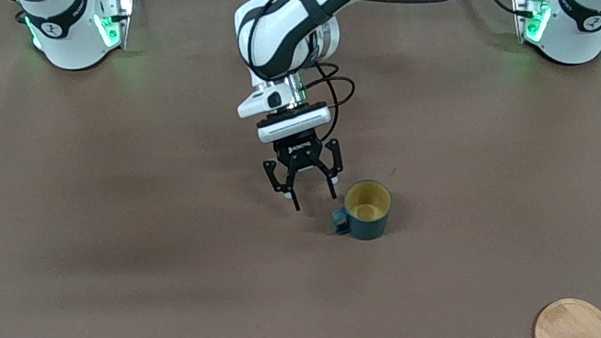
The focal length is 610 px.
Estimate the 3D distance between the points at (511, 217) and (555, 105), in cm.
27.4
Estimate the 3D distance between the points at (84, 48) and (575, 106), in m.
1.020
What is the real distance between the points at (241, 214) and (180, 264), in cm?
15.0
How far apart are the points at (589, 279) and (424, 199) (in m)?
0.335
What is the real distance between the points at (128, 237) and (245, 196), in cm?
23.6
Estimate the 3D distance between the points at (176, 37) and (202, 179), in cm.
35.6
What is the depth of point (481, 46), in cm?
130.2
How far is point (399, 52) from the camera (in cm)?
128.5
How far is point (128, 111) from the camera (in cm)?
125.3
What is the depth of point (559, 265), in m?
1.117
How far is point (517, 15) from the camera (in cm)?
132.0
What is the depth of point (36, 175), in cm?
120.7
